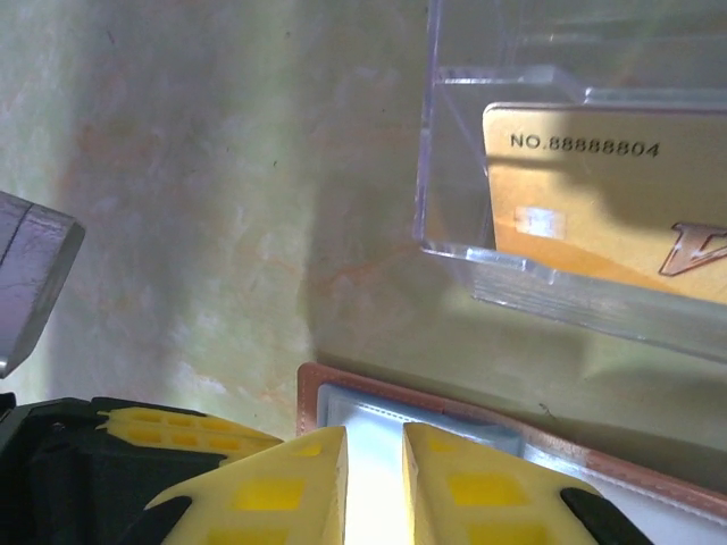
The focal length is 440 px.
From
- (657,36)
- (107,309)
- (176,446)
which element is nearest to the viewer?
(657,36)

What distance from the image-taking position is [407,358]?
0.150 meters

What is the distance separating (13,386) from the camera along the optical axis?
1.139ft

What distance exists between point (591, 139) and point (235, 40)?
0.156 meters

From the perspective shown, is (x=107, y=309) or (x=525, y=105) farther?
(x=107, y=309)

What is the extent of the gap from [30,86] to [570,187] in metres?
0.340

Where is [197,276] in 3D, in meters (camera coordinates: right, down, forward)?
(-0.080, 0.002, 0.207)

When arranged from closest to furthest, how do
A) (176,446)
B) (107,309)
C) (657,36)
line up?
(657,36)
(176,446)
(107,309)

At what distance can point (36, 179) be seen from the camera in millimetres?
290

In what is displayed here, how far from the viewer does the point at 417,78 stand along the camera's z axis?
13.9 centimetres

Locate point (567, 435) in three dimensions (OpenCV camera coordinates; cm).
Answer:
(5.7, 4.6, 12.4)

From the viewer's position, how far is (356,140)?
0.503ft

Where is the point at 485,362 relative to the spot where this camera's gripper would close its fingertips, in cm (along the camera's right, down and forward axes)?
(3.5, -0.9, 4.2)

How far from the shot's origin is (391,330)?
0.500ft

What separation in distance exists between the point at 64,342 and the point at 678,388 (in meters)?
0.333

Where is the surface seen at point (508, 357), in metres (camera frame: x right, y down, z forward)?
(0.042, 0.025, 0.131)

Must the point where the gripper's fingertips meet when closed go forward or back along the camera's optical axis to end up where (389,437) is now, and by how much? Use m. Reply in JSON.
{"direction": "forward", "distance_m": 0.048}

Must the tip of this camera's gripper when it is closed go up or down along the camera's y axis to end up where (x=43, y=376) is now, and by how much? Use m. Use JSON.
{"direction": "down", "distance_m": 0.037}

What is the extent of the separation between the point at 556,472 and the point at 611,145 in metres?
0.055

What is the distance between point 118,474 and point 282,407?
0.076m

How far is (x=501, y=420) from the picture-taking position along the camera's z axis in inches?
5.22

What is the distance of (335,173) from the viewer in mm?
159

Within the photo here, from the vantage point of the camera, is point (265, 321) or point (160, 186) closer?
point (265, 321)

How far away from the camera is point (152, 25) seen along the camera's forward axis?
0.209 m

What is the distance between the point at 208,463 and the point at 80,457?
32mm

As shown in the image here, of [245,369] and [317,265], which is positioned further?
[245,369]

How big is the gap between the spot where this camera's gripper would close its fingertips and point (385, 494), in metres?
0.062
